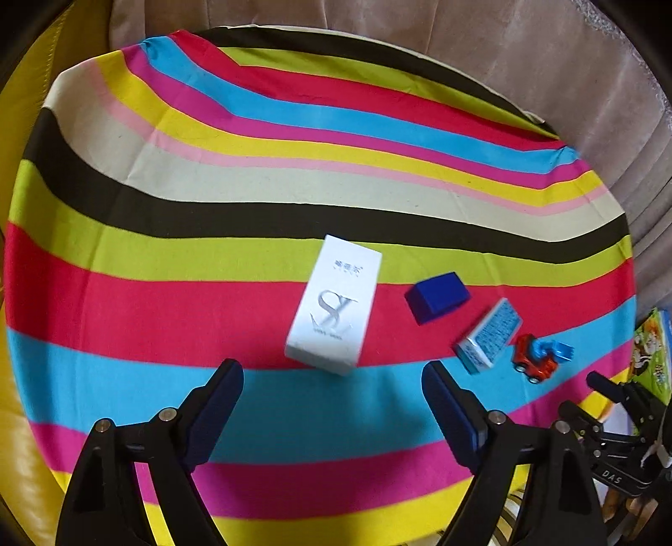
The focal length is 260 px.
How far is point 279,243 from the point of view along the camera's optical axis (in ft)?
0.688

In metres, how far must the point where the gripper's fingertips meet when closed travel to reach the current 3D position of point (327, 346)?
0.011

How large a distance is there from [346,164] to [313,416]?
26.8 cm

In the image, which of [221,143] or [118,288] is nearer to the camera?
[118,288]

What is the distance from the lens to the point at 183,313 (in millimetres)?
167

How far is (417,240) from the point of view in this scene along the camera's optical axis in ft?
0.797

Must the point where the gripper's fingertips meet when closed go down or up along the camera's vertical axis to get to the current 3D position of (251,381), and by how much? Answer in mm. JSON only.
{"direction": "down", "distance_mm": 24}

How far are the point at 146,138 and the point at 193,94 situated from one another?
0.102 metres

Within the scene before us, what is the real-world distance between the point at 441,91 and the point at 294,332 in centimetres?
48.9

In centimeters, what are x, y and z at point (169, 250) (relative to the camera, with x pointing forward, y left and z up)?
(18.5, 13.5, 3.4)

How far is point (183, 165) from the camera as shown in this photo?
0.716 ft

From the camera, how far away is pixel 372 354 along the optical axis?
180 millimetres

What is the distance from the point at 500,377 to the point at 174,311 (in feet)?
0.905

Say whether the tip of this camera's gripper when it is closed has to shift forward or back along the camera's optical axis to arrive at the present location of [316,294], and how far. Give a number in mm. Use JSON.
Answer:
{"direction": "forward", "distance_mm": 23}

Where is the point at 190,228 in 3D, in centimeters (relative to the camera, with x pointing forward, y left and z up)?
(19.9, 12.3, 5.5)

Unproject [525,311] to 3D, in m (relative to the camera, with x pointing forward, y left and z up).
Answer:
(0.234, -0.222, -0.023)

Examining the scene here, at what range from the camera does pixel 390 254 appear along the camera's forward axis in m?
0.227

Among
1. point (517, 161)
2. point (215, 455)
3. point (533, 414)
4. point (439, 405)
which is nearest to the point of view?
point (439, 405)

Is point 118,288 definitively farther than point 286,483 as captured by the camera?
Yes

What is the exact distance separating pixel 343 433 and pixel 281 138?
327 millimetres

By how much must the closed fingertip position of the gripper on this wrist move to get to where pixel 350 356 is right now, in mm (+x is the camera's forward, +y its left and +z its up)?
(10, -11, -1)

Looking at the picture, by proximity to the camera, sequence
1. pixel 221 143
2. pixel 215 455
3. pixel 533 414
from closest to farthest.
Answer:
1. pixel 215 455
2. pixel 533 414
3. pixel 221 143

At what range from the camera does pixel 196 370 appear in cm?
15.1

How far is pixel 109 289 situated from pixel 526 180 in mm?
647

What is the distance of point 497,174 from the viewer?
37.0 centimetres

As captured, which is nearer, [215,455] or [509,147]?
[215,455]

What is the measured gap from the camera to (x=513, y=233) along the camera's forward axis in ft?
0.979
